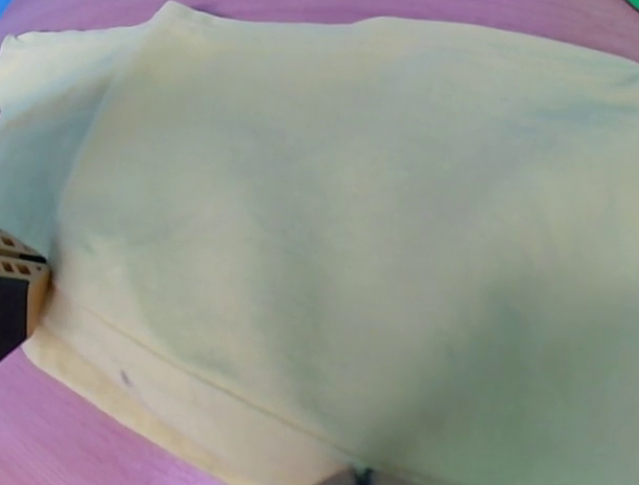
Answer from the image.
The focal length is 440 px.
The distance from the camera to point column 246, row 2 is 26.0 cm.
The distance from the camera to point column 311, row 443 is 16.9 cm.
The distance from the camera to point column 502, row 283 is 16.7 cm.
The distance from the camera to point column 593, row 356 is 14.7 cm.
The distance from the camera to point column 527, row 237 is 17.0 cm.
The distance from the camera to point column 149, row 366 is 19.7 cm.
